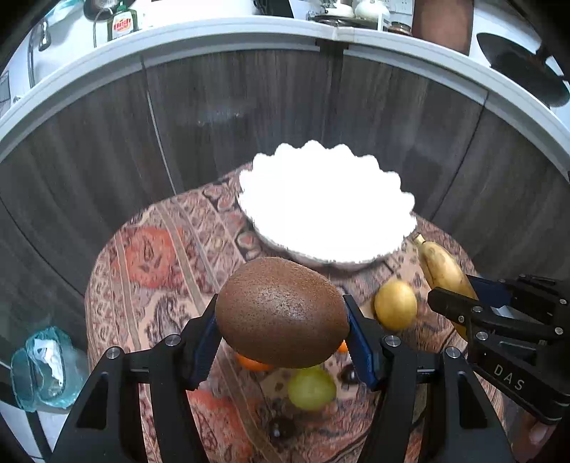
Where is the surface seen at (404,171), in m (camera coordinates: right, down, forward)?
(0.277, -0.160, 0.427)

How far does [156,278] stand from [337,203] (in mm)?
330

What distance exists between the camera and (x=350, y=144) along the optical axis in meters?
0.526

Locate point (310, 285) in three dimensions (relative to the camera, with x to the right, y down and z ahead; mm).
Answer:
(11, 18, 89)

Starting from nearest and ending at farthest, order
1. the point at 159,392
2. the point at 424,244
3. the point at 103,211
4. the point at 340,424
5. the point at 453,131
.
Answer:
1. the point at 159,392
2. the point at 424,244
3. the point at 340,424
4. the point at 453,131
5. the point at 103,211

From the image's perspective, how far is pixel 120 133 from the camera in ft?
0.934

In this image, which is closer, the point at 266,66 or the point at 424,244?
the point at 424,244

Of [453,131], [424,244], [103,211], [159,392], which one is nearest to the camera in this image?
[159,392]

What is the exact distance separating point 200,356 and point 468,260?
45.6cm

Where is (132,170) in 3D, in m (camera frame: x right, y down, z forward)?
(-0.301, -0.144, 0.348)

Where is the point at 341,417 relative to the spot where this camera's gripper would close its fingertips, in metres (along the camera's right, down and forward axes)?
(0.065, 0.158, 0.047)

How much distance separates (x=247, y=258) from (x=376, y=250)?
0.178 m

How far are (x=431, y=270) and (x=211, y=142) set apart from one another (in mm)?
456

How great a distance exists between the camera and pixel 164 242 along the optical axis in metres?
0.324

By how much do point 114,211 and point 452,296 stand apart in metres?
0.556

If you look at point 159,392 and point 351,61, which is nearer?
point 159,392

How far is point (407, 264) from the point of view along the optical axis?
0.305 metres

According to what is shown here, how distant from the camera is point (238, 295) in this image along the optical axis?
8.4cm

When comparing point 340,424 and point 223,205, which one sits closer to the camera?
point 340,424

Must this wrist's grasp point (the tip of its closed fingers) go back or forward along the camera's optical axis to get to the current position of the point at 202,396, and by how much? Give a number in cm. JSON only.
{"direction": "forward", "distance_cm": 5.6}

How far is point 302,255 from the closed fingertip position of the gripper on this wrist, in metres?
0.113

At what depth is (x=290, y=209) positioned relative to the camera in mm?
373

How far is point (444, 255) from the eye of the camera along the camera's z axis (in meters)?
0.131

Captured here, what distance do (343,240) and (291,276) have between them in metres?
0.236

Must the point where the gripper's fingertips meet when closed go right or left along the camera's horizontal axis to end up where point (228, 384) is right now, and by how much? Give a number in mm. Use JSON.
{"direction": "left", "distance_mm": 60}

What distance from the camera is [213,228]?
0.347 metres

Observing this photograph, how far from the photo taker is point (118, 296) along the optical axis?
253mm
